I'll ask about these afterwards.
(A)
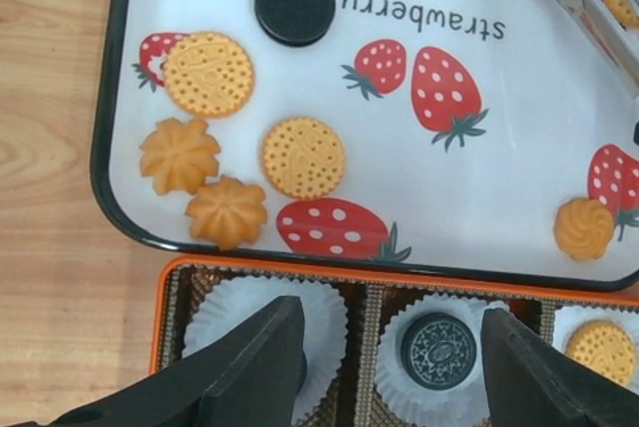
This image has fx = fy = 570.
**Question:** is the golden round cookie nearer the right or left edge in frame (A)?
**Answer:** Left.

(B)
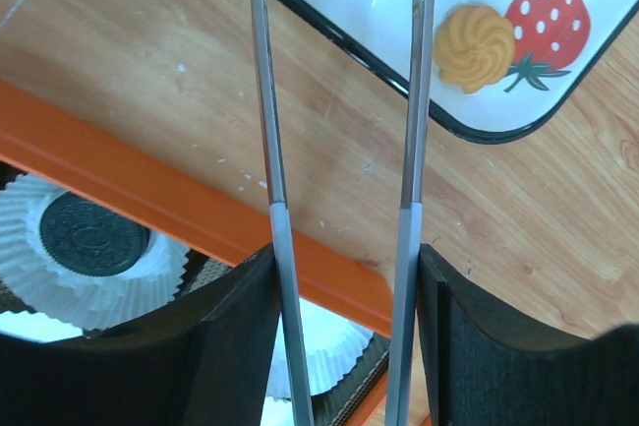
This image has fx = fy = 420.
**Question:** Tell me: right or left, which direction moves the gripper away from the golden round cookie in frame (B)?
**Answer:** Left.

